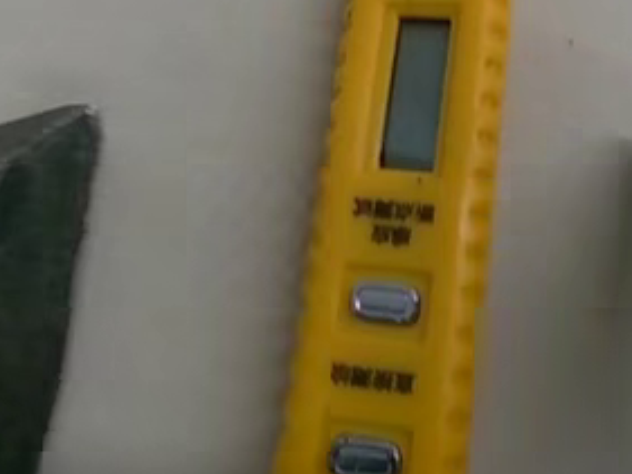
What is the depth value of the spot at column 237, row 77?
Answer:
The spot at column 237, row 77 lies at roughly 0.104m from the camera.
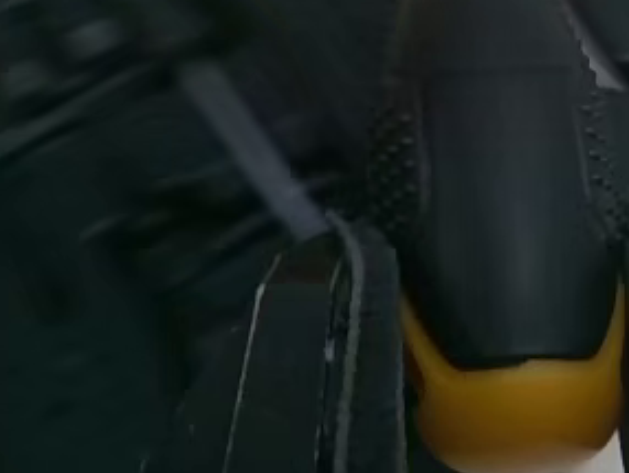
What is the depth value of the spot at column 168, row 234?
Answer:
The spot at column 168, row 234 lies at roughly 0.199m from the camera.
